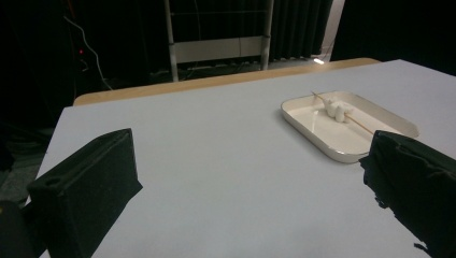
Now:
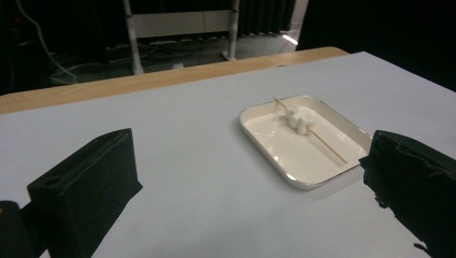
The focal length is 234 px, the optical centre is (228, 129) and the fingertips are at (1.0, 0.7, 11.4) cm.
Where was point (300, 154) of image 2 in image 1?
[340, 136]
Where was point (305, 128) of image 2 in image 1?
[344, 115]
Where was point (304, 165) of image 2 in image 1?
[345, 144]
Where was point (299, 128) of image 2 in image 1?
[337, 116]
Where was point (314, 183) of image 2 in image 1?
[356, 154]
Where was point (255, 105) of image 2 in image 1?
[295, 98]
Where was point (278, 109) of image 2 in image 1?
[316, 102]
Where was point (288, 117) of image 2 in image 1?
[327, 108]
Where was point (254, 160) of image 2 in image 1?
[297, 140]
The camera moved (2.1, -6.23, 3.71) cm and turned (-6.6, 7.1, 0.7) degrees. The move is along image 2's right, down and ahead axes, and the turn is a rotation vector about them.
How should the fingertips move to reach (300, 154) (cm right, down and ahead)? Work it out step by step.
Same point in image 1: (340, 136)
Lens distortion: small
Corrected for the turn = (340, 136) rotated by (6.6, -7.1, -0.7) degrees = (306, 108)
Parallax in y = 108 - 154 = -46 px
Pixels from centre = 108 - 129 = -21 px
Depth = (focal length * move down - pixels from centre * move ahead) / parallax = (234 * (-6.23) - (-21) * 3.71) / (-46) = (-1457.82 - (-77.91)) / (-46) = -1379.91 / (-46) = 30.0 cm
Right of the camera = (x - centre x) * depth / focal length = (300 - 228) * 30.0 / 234 = 9.2 cm
Down from the camera = (y - centre y) * depth / focal length = (154 - 129) * 30.0 / 234 = 3.2 cm
Offset = (right, down, depth) - fingertips = (9.2, 3.2, 30.0) - (1.0, 0.7, 11.4) = (8.2, 2.5, 18.6) cm
Between the fingers? no
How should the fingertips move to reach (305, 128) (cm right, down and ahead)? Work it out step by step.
Same point in image 1: (344, 115)
Lens distortion: small
Corrected for the turn = (344, 115) rotated by (6.6, -7.1, -0.7) degrees = (311, 88)
Parallax in y = 88 - 128 = -40 px
Pixels from centre = 88 - 129 = -41 px
Depth = (focal length * move down - pixels from centre * move ahead) / parallax = (234 * (-6.23) - (-41) * 3.71) / (-40) = (-1457.82 - (-152.11)) / (-40) = -1305.71 / (-40) = 32.6 cm
Right of the camera = (x - centre x) * depth / focal length = (305 - 228) * 32.6 / 234 = 10.7 cm
Down from the camera = (y - centre y) * depth / focal length = (128 - 129) * 32.6 / 234 = -0.1 cm
Offset = (right, down, depth) - fingertips = (10.7, -0.1, 32.6) - (1.0, 0.7, 11.4) = (9.7, -0.8, 21.2) cm
Between the fingers? no
